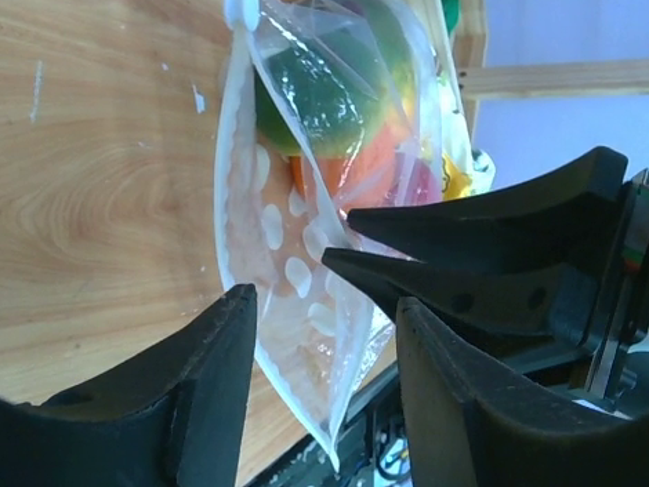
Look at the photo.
Q: Less than 500 mm from the camera: is that where point x=82, y=131 is?
(A) Yes
(B) No
A: (A)
Q: What distance separates point x=130, y=65 from the camera?
(A) 228 mm
(B) 358 mm
(C) 145 mm
(D) 92 mm
A: (A)
Q: Find the distance between point x=82, y=131 and point x=72, y=14.
(A) 77 mm
(B) 44 mm
A: (B)
Q: Quick one: point x=72, y=14 nearer the lens than point x=214, y=37?
(A) No
(B) Yes
A: (B)
Q: For this image, determine the depth of point x=268, y=109.
(A) 294 mm
(B) 567 mm
A: (A)
Q: How far is point x=413, y=244 from me, looking through this camera?
(A) 241 mm
(B) 80 mm
(C) 139 mm
A: (A)
Q: What distance is point x=314, y=120 from the camera at?
(A) 259 mm
(B) 1092 mm
(C) 532 mm
A: (A)
